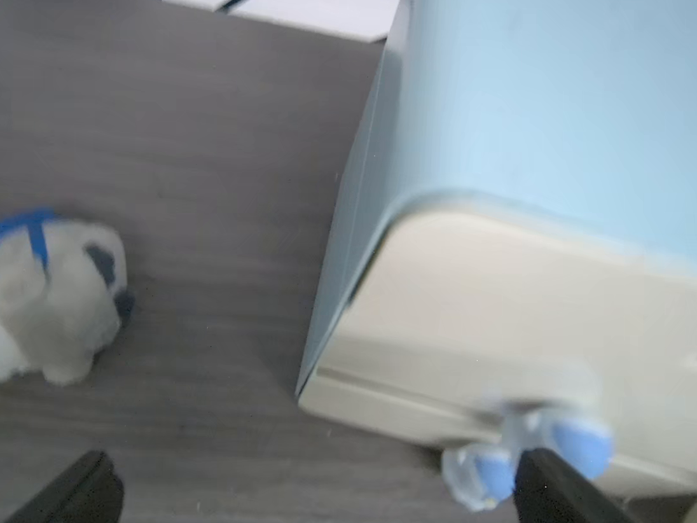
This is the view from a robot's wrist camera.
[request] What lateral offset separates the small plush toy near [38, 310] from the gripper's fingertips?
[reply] It comes to 0.102 metres left.
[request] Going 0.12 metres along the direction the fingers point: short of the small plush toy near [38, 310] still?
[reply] no
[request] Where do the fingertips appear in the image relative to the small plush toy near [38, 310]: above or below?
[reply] The fingertips appear below the small plush toy near [38, 310] in the image.
